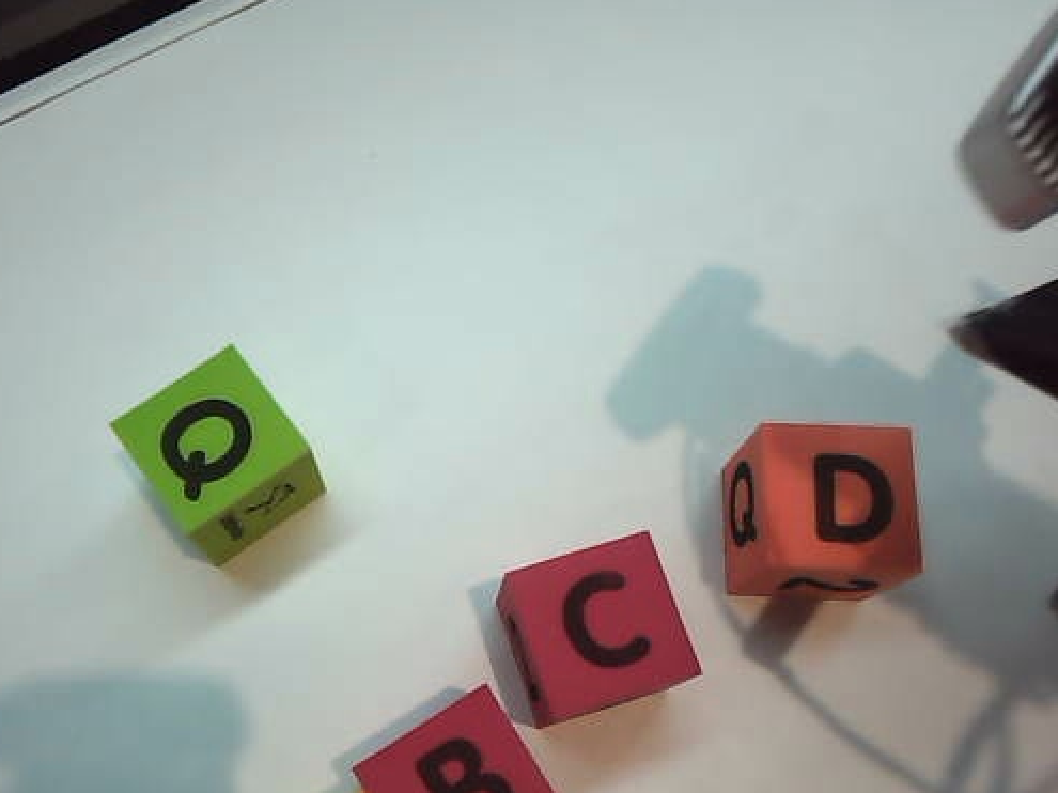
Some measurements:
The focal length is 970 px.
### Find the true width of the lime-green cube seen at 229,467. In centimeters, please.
Around 5.0 cm across.

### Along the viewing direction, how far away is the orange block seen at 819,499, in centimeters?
It's roughly 32.6 cm from the lens.

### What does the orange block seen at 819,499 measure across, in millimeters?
Approximately 65 mm.

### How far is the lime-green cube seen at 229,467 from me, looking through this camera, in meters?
Depth: 0.334 m.

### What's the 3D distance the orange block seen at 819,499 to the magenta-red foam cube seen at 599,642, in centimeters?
That's roughly 8.9 cm.

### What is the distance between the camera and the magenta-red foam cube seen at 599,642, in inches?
I'd say 12.4 in.

